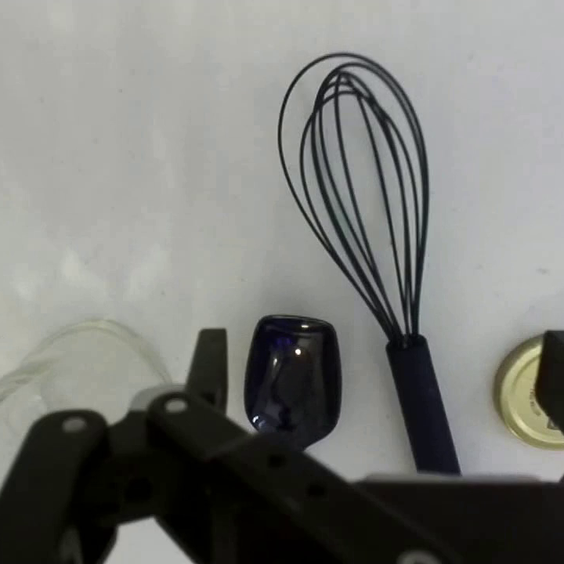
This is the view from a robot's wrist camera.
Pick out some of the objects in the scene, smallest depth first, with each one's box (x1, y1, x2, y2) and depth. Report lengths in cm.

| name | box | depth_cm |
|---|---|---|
| dark blue glossy object | [244, 316, 342, 450] | 29.2 |
| black whisk | [277, 53, 460, 474] | 30.5 |

